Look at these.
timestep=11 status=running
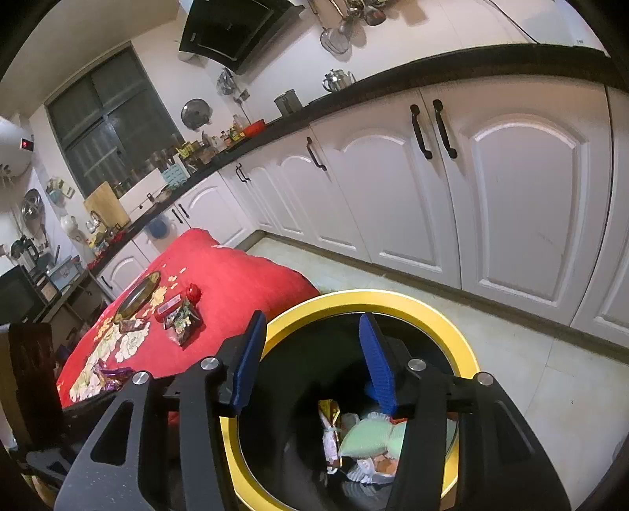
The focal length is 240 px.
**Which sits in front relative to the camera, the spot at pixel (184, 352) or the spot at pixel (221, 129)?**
Between the spot at pixel (184, 352) and the spot at pixel (221, 129), the lens is nearest to the spot at pixel (184, 352).

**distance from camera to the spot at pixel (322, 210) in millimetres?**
The spot at pixel (322, 210) has a depth from the camera of 986 mm.

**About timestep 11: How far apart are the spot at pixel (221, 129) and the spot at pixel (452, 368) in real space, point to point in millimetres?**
The spot at pixel (452, 368) lies at a distance from the spot at pixel (221, 129) of about 2487 mm.

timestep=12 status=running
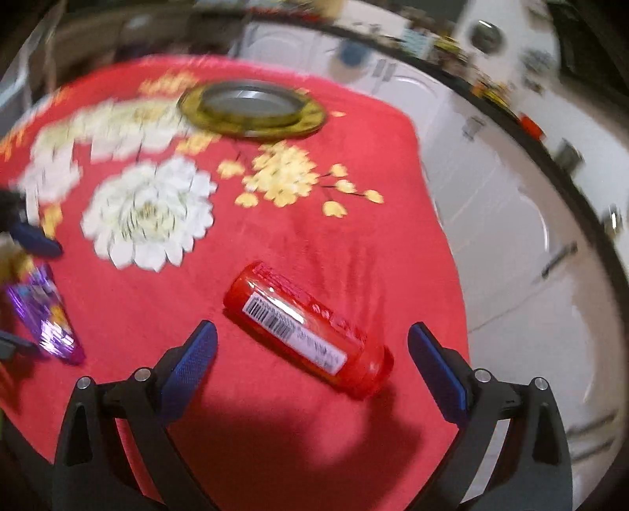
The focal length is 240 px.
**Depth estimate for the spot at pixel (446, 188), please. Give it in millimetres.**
The spot at pixel (446, 188) lies at roughly 977 mm from the camera.

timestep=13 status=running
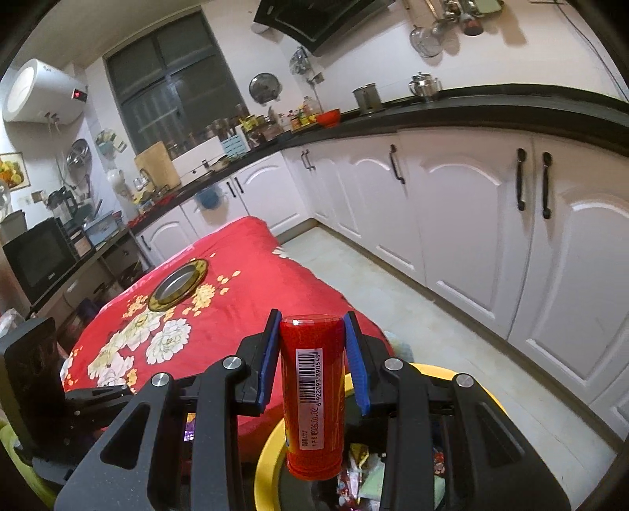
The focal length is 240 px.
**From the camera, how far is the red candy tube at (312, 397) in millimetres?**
The camera sees the red candy tube at (312, 397) at a depth of 99 mm.

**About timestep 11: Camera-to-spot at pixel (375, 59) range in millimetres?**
The range from the camera to the spot at pixel (375, 59) is 801 mm.

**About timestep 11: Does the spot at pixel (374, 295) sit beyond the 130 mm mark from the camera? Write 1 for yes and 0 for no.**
1

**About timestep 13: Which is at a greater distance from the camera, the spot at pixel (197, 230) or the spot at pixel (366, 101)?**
Of the spot at pixel (197, 230) and the spot at pixel (366, 101), the one sitting further away is the spot at pixel (197, 230).

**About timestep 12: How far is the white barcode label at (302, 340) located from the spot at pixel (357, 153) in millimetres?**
The 3D distance between the white barcode label at (302, 340) and the spot at pixel (357, 153) comes to 212 mm.

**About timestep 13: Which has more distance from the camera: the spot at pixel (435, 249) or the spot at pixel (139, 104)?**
Of the spot at pixel (139, 104) and the spot at pixel (435, 249), the one farther from the camera is the spot at pixel (139, 104).

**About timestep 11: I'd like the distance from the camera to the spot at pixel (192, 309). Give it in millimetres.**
In camera coordinates, the spot at pixel (192, 309) has a depth of 293 mm.

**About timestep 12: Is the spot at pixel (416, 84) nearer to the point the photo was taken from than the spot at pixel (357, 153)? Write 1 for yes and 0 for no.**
0

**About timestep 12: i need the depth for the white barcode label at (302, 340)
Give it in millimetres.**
The camera sees the white barcode label at (302, 340) at a depth of 109 mm.

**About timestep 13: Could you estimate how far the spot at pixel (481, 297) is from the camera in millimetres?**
By my estimate, the spot at pixel (481, 297) is 582 mm from the camera.

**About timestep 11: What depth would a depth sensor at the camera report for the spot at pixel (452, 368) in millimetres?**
The distance between the lens and the spot at pixel (452, 368) is 177 mm.

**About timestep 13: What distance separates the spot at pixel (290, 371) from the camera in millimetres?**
From where the picture was taken, the spot at pixel (290, 371) is about 102 mm away.

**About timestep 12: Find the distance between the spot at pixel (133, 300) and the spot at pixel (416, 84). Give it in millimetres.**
A string stretched from the spot at pixel (133, 300) to the spot at pixel (416, 84) would measure 1532 mm.

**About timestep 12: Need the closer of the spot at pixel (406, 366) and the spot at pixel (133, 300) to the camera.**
Of the spot at pixel (406, 366) and the spot at pixel (133, 300), the camera is closer to the spot at pixel (133, 300).

